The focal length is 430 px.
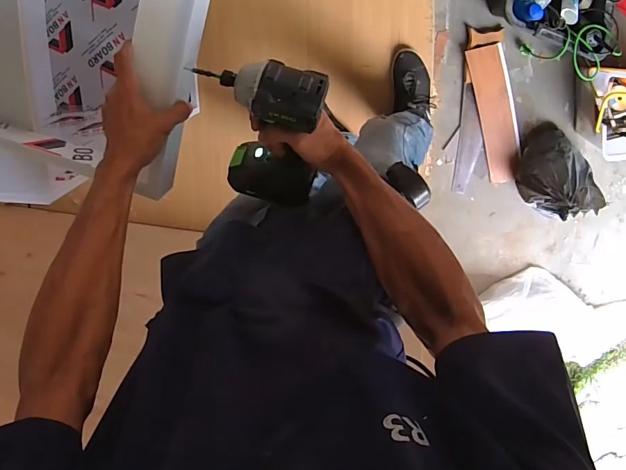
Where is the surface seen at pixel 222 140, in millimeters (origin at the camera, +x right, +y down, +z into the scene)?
(-260, -275, 1213)

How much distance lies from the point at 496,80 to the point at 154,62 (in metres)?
1.01

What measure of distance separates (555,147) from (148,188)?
3.617ft

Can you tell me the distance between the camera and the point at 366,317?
401mm

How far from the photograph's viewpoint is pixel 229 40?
1.13 metres

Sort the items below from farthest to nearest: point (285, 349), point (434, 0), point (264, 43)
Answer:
point (264, 43) > point (434, 0) > point (285, 349)

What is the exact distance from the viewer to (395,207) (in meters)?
0.46

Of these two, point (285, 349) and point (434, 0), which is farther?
point (434, 0)

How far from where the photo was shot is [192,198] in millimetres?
1443

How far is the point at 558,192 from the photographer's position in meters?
1.06

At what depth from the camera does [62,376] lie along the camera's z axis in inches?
11.71

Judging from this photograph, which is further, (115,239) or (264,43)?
(264,43)

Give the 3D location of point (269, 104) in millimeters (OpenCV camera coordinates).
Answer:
(-43, -137, 435)

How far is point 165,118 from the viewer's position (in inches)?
17.34

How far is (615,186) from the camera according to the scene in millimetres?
1180

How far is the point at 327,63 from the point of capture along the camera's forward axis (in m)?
1.13

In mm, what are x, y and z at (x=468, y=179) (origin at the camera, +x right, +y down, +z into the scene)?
(487, -164, 1266)

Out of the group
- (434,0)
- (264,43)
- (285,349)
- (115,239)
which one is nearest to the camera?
(285,349)

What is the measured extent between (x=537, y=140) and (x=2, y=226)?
6.337 ft

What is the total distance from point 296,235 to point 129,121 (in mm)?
227

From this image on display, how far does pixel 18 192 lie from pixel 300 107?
1.692ft

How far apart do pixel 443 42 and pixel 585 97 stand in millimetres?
460

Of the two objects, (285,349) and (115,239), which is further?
(115,239)
